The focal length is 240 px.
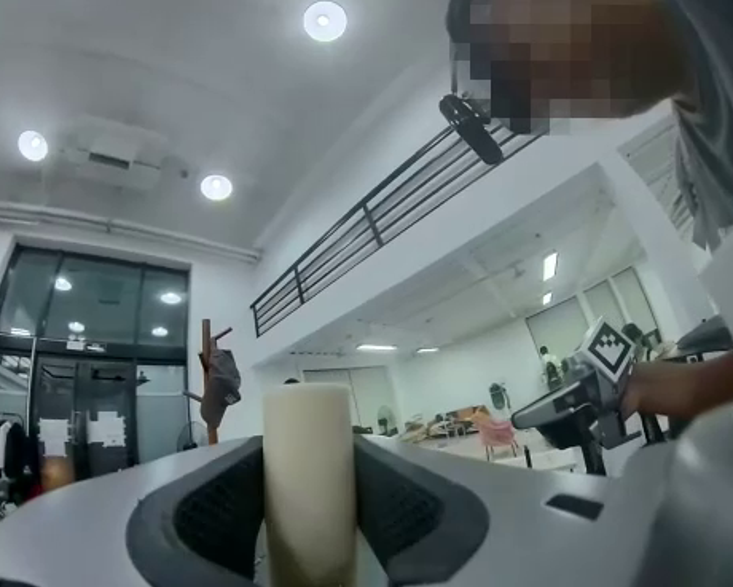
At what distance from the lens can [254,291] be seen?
4.771 meters

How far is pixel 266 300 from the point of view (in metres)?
4.302

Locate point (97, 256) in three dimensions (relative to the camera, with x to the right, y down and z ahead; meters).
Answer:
(-4.628, -0.850, 2.628)

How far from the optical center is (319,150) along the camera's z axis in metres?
3.952

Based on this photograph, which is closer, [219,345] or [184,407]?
[184,407]

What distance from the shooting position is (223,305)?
4078mm

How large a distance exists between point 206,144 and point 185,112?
62.4cm

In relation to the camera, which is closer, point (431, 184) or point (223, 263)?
point (431, 184)

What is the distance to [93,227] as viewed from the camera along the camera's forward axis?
236.9cm

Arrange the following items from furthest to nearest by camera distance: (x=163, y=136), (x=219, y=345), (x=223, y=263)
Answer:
(x=223, y=263), (x=219, y=345), (x=163, y=136)

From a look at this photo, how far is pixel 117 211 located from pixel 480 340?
30.105 feet

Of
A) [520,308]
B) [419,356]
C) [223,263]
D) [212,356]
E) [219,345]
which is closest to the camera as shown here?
[212,356]

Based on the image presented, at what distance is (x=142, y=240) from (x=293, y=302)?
3104 mm

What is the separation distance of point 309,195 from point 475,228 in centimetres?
302.5

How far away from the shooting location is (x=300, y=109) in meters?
3.235

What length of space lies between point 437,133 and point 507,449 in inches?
208.80

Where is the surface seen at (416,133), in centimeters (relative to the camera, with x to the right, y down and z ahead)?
(71.5, -204.1, 291.5)

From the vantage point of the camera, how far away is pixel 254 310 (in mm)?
4452

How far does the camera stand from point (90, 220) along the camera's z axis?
7.405ft

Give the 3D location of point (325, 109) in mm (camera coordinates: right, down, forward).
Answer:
(-489, -2920, 3351)

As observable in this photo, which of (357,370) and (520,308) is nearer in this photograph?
(520,308)

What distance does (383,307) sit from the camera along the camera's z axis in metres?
3.446

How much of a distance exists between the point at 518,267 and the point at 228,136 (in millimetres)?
4646
